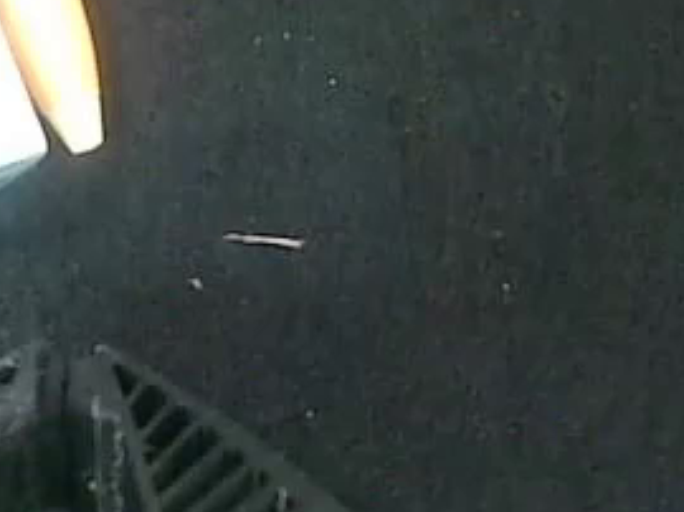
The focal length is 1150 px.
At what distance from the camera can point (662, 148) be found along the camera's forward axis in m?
0.16

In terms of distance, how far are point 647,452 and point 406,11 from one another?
63mm

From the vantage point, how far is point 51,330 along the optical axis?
0.446 feet

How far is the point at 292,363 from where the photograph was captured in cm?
14.3

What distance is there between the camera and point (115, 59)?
139 millimetres

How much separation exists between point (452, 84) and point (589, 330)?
0.04m

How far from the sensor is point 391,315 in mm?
146

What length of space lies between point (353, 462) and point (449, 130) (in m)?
0.04

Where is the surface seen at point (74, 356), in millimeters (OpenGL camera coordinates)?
(-32, -12, -136)

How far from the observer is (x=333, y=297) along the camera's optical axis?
144 millimetres

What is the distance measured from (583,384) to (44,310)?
0.223 feet

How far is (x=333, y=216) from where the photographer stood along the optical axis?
0.476 feet

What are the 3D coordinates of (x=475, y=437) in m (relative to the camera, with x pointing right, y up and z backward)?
(0.016, -0.022, -0.148)

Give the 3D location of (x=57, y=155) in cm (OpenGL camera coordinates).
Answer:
(-3.4, 1.2, -13.7)

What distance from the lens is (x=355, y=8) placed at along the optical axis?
147 millimetres

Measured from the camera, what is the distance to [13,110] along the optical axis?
121 mm

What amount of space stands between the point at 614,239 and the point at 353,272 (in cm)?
3.4
